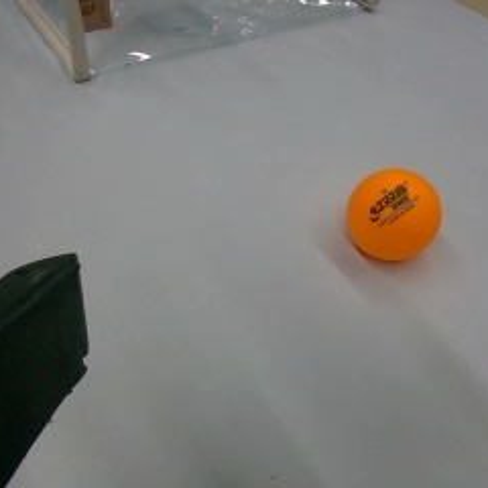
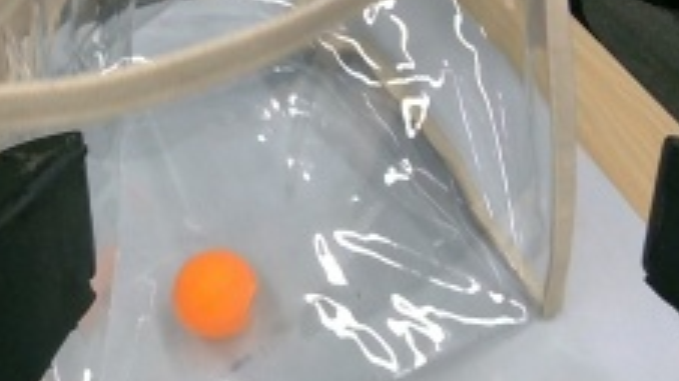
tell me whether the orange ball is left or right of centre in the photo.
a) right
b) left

b

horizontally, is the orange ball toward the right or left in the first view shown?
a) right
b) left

a

